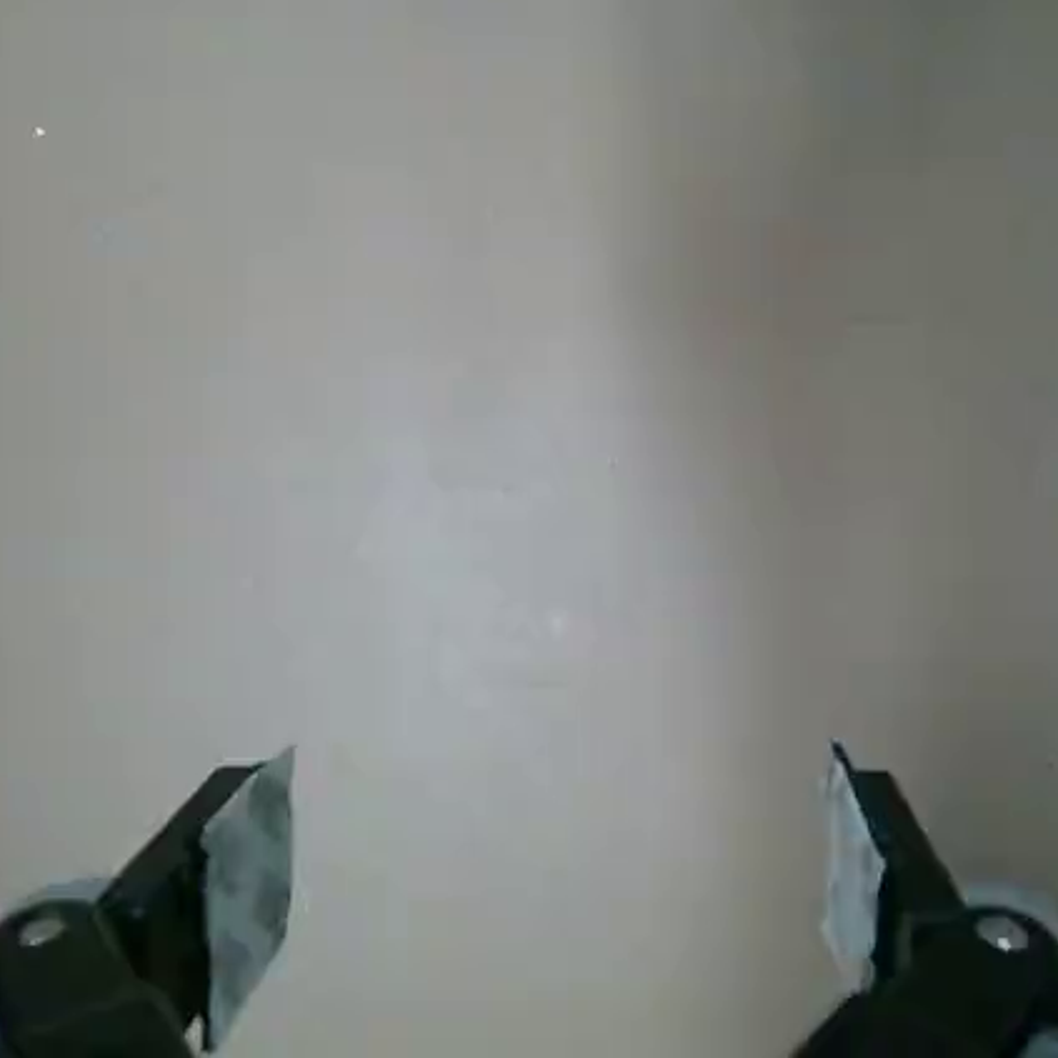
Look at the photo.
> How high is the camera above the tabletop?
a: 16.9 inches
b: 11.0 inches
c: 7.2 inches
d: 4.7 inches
a: 16.9 inches
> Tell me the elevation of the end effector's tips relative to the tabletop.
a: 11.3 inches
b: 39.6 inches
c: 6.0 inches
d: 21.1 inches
a: 11.3 inches
